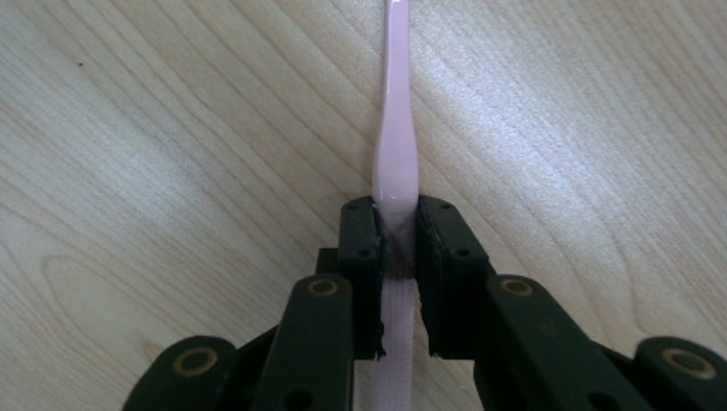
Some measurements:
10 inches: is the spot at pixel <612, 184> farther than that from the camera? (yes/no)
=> No
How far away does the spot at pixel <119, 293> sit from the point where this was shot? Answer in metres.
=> The depth is 0.123 metres.
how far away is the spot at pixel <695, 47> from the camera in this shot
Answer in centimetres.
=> I'd estimate 9.7 centimetres.
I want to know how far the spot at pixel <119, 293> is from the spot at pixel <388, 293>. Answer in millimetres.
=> Close to 93 millimetres.
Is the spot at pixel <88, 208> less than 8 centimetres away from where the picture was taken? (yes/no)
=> No
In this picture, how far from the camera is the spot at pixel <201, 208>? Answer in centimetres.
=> Maybe 11.5 centimetres.
